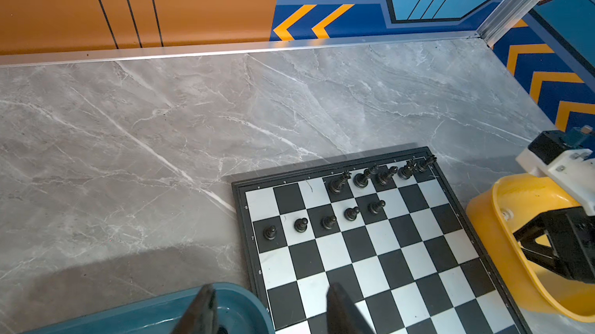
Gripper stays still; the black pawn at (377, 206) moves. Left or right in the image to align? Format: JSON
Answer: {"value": "left"}
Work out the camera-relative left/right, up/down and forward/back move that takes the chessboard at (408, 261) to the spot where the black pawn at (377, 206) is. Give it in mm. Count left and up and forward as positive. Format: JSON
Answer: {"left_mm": 36, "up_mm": 63, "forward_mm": 9}
